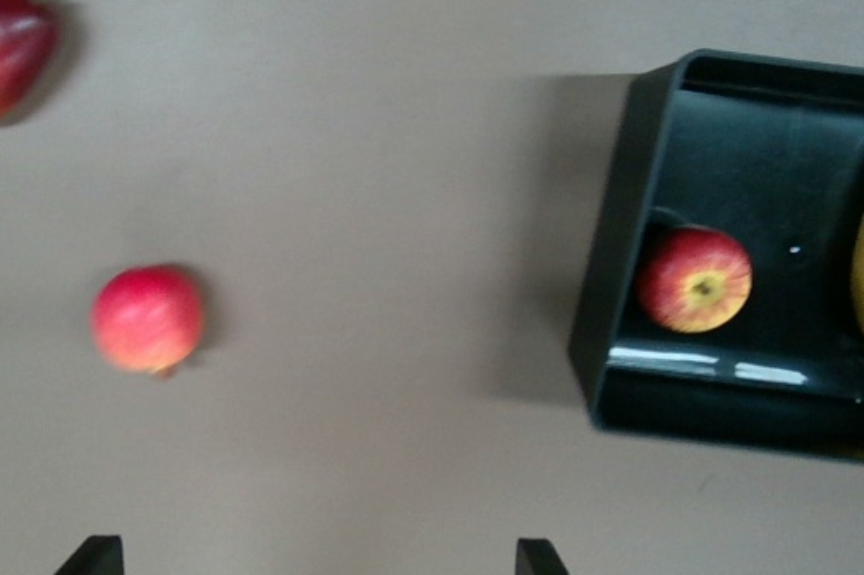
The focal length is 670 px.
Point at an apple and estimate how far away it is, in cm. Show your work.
Position in the image: (693, 278)
Edge pixels: (693, 227), (693, 332)
Apparent span = 332 - 227 = 105 px
True span ≈ 7.2 cm
Distance = focal length × true span / apparent span = 670 × 7.2 / 105 = 45.9 cm
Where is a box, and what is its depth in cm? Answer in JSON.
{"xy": [765, 150], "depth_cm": 48.0}
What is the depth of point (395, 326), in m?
0.54
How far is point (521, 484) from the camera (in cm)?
58.0
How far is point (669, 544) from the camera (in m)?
0.59
